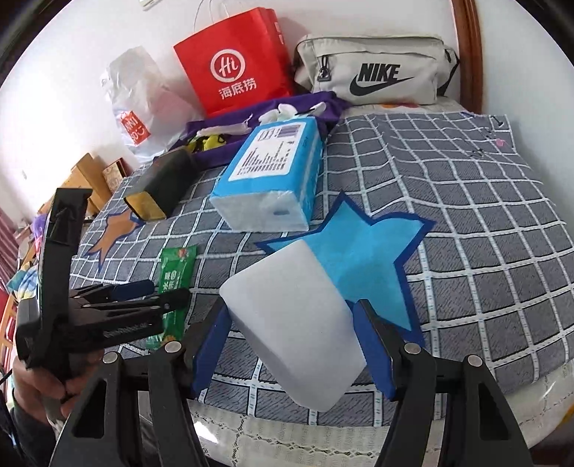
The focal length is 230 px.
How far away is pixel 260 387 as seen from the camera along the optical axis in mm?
134

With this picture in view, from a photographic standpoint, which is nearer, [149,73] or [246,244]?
[246,244]

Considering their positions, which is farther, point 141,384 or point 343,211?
point 343,211

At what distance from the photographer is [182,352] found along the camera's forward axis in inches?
2.70

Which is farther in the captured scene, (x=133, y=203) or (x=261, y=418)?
(x=133, y=203)

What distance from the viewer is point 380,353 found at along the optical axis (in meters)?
0.07

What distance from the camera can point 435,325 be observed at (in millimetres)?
128

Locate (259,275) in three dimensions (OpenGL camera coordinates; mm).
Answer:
(-14, -21, -110)

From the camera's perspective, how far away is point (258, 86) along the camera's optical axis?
0.44m

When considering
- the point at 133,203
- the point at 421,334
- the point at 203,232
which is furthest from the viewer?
the point at 133,203

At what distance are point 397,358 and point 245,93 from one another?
1.837 ft

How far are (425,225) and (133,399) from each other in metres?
0.23

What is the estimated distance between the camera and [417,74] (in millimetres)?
332

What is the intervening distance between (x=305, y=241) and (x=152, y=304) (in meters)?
0.15

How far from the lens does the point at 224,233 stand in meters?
0.26

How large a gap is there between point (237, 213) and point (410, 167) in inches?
7.93

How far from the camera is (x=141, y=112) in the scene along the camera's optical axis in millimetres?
419

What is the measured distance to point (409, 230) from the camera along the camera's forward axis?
17.8 centimetres

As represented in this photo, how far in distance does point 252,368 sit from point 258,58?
0.54 meters

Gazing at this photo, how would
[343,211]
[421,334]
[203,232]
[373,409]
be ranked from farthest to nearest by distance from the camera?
1. [203,232]
2. [343,211]
3. [421,334]
4. [373,409]

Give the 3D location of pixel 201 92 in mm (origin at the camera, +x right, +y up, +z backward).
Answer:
(-216, 354, -467)

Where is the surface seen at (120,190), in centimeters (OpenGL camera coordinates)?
(-45.2, 12.1, -49.3)

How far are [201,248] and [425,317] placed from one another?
233 millimetres
